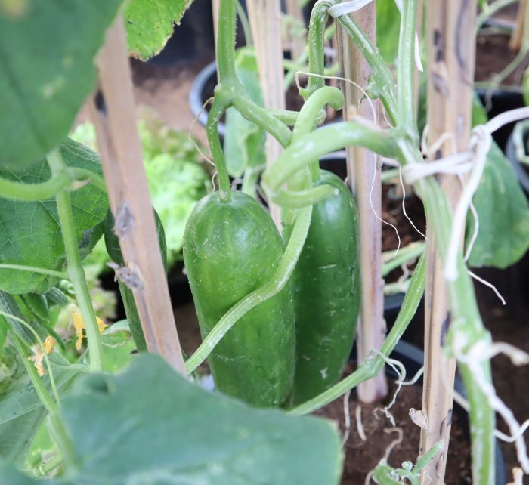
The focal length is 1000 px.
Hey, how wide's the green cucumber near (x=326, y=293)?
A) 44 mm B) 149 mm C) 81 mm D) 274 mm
A
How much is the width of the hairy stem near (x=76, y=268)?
8 mm.
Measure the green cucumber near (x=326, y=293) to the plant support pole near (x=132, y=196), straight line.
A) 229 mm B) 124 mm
A
